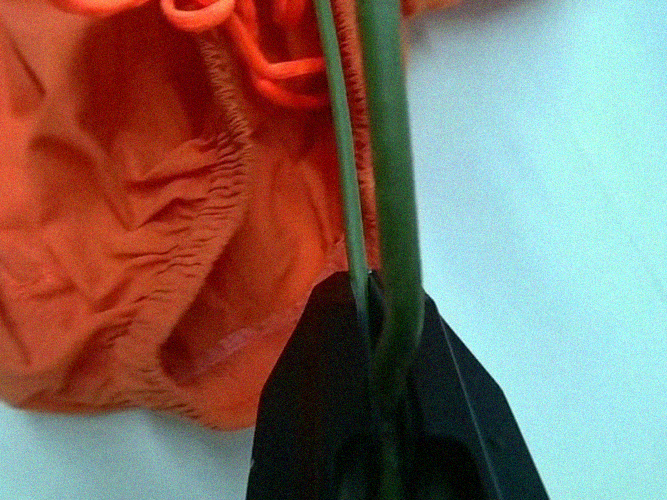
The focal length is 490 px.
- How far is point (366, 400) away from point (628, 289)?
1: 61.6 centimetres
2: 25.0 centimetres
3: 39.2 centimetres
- 2
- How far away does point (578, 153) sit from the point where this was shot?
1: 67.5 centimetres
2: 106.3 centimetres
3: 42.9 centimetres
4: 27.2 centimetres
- 4
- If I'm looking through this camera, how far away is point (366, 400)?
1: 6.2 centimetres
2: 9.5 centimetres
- 1
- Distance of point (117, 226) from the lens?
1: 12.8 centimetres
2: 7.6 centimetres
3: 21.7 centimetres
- 1
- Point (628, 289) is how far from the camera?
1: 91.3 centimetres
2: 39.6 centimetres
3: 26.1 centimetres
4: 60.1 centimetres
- 3
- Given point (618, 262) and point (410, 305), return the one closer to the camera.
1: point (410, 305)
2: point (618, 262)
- 1
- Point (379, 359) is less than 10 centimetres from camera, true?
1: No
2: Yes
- 2
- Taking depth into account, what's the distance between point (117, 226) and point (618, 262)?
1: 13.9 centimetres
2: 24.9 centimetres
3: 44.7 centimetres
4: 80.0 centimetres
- 2
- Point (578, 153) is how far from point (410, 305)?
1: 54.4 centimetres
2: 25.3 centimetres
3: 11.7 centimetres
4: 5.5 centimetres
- 2
